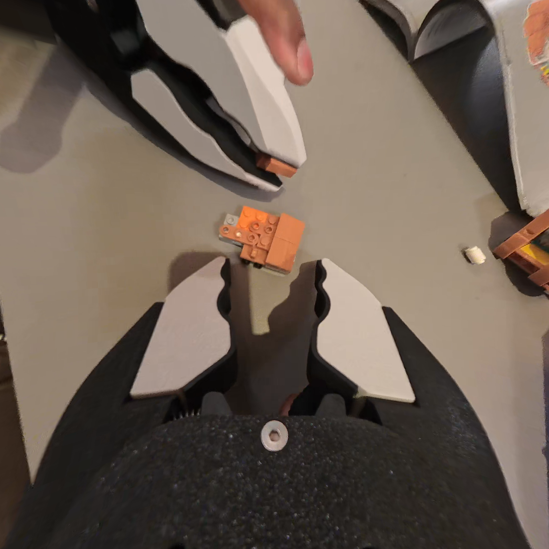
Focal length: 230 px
Looking at the grey table seen at (x=386, y=184) and the orange-and-brown studded lego sub-assembly seen at (x=263, y=239), the one further back is the grey table.
Looking at point (x=387, y=383) and point (x=107, y=204), the one further back is point (x=107, y=204).
Looking at point (x=538, y=142) and point (x=423, y=437), the one further back is point (x=538, y=142).
Looking at point (x=205, y=235) and point (x=336, y=290), the one further back is point (x=205, y=235).
The z-distance from the camera to point (x=386, y=182) is 0.16 m.
